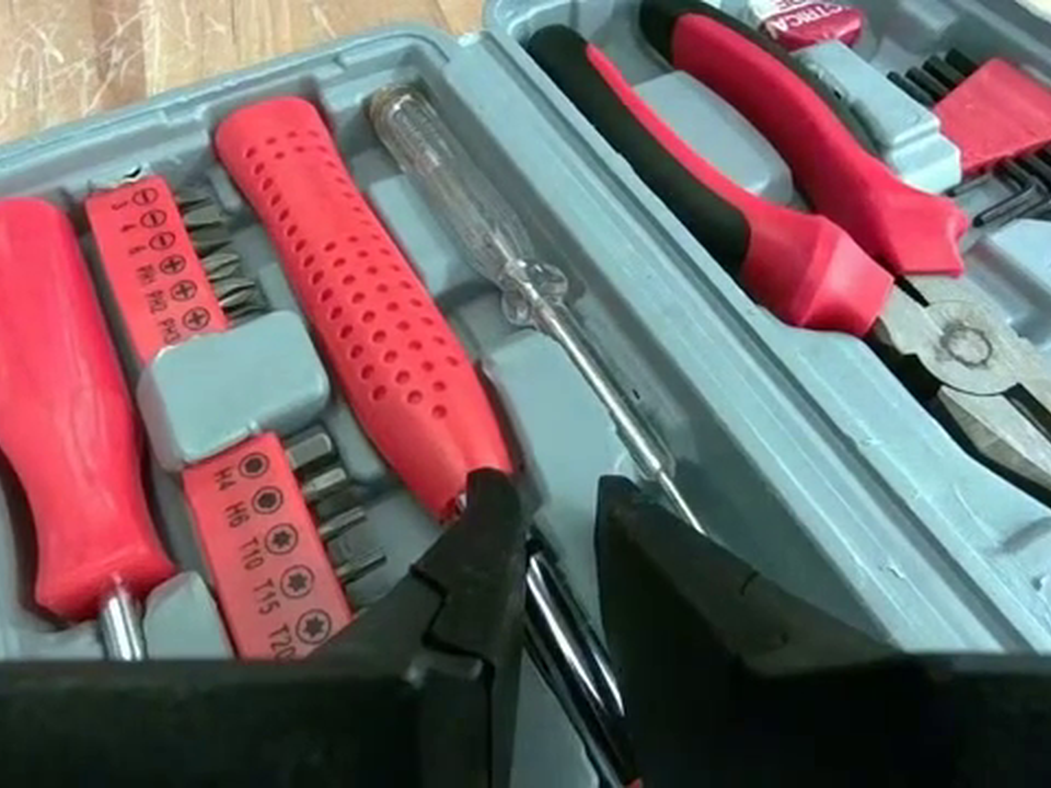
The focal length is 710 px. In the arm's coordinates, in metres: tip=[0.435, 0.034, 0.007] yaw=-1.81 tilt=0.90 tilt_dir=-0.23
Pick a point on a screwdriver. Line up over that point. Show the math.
Screwdriver: at (44, 351)
Spot straight below the gripper: (567, 517)
Error right in the image ≈ -0.084 m
Error up in the image ≈ 0.025 m
Image right, in the arm's axes = (cos(yaw), sin(yaw)) = (cos(-1.81), sin(-1.81)) = (-0.237, -0.972)
Image up, in the arm's axes = (-sin(yaw), cos(yaw)) = (0.972, -0.237)
Move = error right × image right + error up × image up = -0.084 × (-0.237, -0.972) + 0.025 × (0.972, -0.237) = (0.044, 0.076) m
Target = tip + move = (0.435, 0.034) + (0.044, 0.076) = (0.479, 0.110) m
Length of the move = √(0.044² + 0.076²) = 0.088 m
Lined up before moving (within 0.02 m)? 0.088 ≥ 0.02, so no
